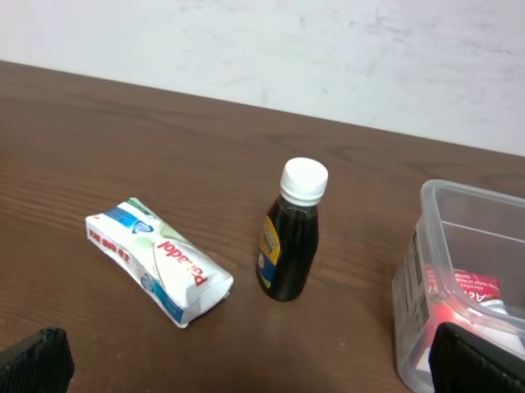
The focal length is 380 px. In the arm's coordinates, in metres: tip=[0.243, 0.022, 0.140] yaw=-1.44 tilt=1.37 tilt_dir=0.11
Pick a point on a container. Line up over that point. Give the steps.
Container: pixel (515, 239)
Where the gripper would land: below the image
Offset right in the image ~ 0.223 m
Offset up in the image ~ 0.162 m
Image right, in the arm's axes = (cos(yaw), sin(yaw)) = (cos(-1.44), sin(-1.44)) = (0.130, -0.991)
Image up, in the arm's axes = (-sin(yaw), cos(yaw)) = (0.991, 0.130)
Move = offset right * image right + offset up * image up = 0.223 * (0.130, -0.991) + 0.162 * (0.991, 0.130) = (0.190, -0.200) m
Target = tip + move = (0.243, 0.022) + (0.190, -0.200) = (0.433, -0.178) m
Length of the move = sqrt(0.190**2 + (-0.200)**2) = 0.276 m
Lined up to begin with (within 0.02 m)? 0.276 >= 0.02, so no
